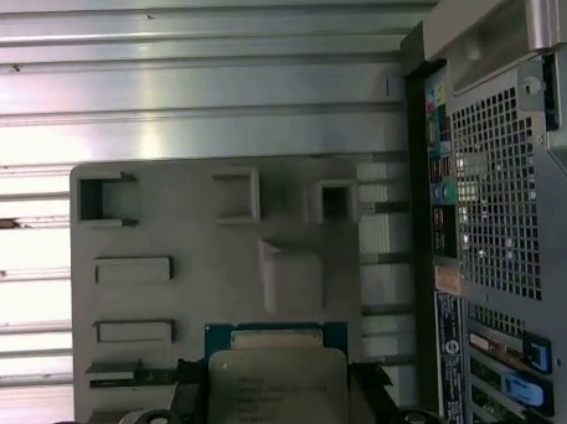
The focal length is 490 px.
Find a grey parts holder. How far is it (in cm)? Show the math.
Position in the image: (187, 244)
Edge pixels: (72, 294), (359, 286)
Span in pixels = sqrt((359 - 72)^2 + (294 - 286)^2) = 287 px
Actual span ≈ 21.6 cm
Depth = focal length * actual span / span in pixels = 490 * 21.6 / 287 = 36.9 cm
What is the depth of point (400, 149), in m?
0.38
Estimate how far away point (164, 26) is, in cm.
38.0
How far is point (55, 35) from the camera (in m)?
0.38
